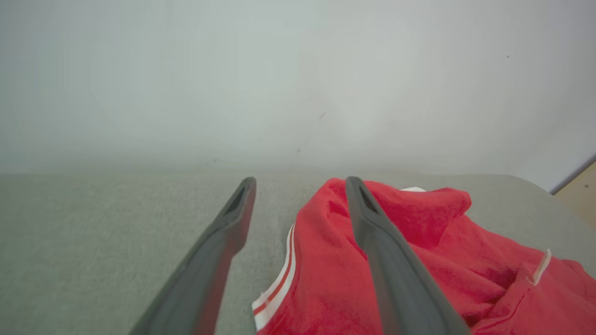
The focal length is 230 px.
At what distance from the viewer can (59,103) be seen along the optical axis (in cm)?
31.9

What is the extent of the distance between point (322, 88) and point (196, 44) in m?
0.22

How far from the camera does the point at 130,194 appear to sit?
0.21 meters

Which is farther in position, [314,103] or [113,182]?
[314,103]

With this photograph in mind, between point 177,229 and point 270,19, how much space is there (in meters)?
0.30

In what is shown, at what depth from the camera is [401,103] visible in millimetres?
492

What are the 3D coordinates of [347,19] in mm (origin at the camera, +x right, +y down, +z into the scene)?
(77, -218, 354)

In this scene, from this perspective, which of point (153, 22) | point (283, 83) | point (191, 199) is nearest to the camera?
point (191, 199)

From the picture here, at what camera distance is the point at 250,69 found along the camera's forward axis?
1.198 ft

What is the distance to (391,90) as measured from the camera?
46.6cm

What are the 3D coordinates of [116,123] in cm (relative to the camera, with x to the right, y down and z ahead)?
(-28.9, -5.8, 36.1)

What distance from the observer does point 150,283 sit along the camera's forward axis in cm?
15.6

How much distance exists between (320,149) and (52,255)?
17.16 inches

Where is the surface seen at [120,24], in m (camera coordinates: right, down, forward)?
(-0.224, -0.172, 0.283)

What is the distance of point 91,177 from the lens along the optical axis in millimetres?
217

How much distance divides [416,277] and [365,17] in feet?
1.31

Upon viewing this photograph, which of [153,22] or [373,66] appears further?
[373,66]

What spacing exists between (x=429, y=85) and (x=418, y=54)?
0.281ft

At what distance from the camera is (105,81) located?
319 millimetres

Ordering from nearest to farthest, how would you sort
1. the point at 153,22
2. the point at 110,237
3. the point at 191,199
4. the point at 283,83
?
the point at 110,237 < the point at 191,199 < the point at 153,22 < the point at 283,83

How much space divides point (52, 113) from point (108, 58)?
0.421ft

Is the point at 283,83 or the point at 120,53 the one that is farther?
the point at 283,83

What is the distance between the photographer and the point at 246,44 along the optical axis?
1.114 feet
